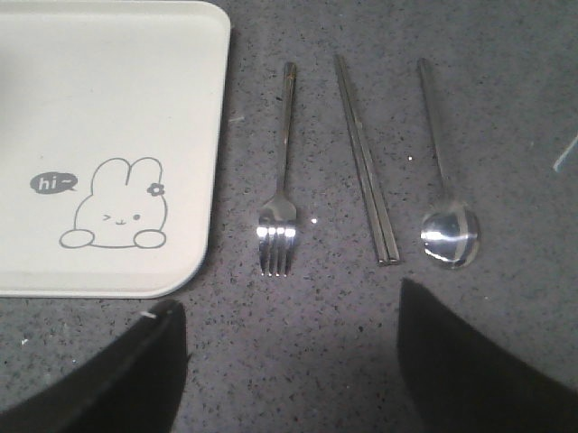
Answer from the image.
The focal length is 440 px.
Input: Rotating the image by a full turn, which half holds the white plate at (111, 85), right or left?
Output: left
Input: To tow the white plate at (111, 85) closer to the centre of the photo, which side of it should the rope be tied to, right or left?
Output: right
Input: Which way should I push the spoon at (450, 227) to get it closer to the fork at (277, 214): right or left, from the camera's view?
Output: left
